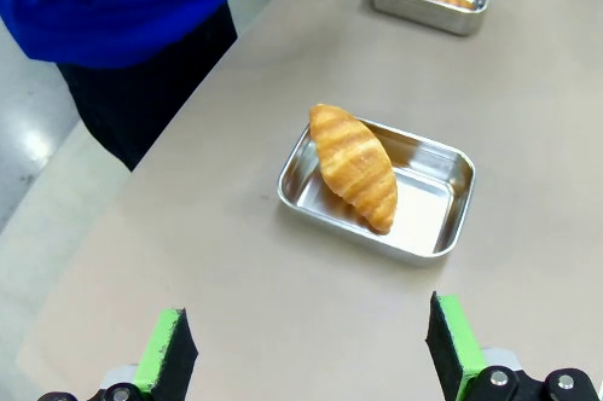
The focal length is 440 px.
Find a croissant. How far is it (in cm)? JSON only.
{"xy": [357, 172], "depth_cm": 42.4}
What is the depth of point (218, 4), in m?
0.580
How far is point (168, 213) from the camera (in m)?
0.488
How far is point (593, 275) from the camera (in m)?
0.411
